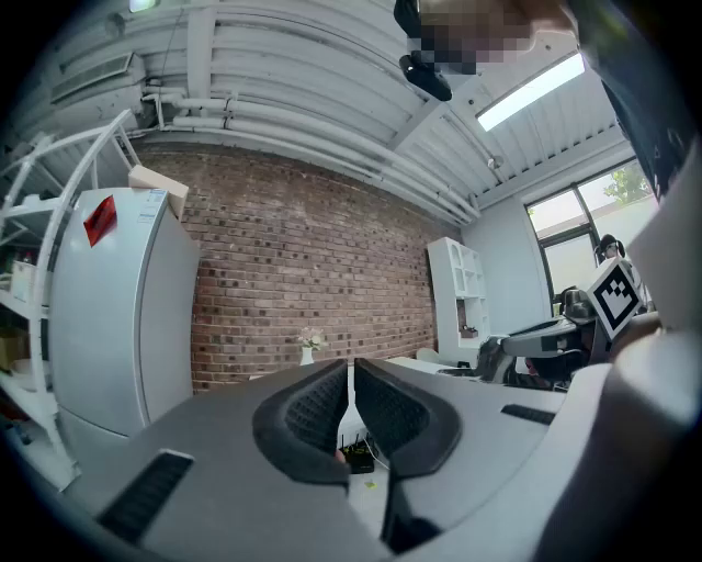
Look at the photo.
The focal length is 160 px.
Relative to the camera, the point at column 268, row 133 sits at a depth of 105.1 centimetres.
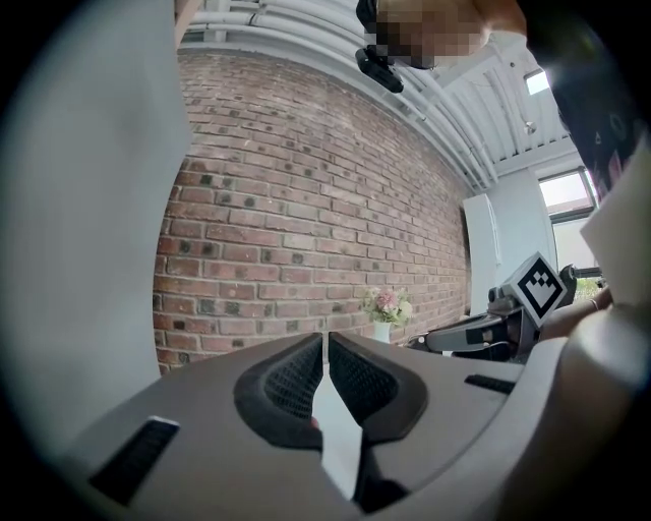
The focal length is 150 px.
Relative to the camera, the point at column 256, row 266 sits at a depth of 48.5 centimetres.
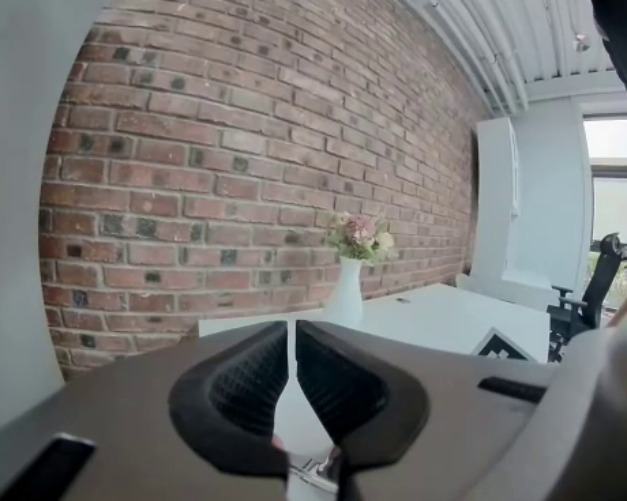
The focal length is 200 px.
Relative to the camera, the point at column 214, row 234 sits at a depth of 47.6 centimetres.
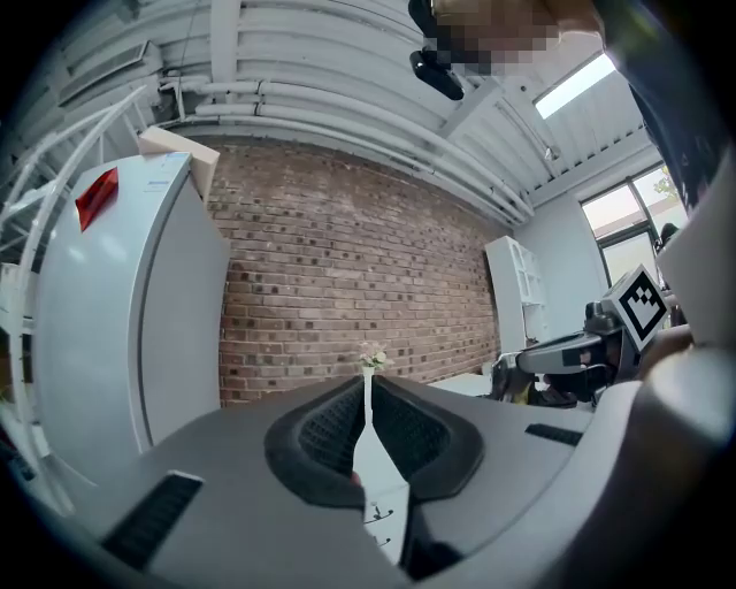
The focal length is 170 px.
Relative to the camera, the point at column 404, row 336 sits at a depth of 112.5 centimetres.
